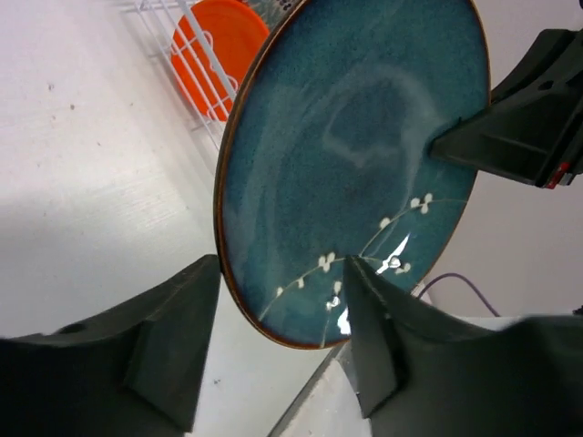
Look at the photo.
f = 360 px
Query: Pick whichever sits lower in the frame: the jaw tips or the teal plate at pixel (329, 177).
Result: In the frame, the jaw tips appear lower than the teal plate at pixel (329, 177).
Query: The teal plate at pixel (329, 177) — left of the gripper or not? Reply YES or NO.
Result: NO
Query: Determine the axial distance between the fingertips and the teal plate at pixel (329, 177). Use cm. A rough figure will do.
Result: Ignoring sideways offset, the teal plate at pixel (329, 177) is ahead of the fingertips along the approach axis by 5 cm.
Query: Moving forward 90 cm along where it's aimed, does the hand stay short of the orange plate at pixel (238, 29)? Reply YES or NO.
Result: NO
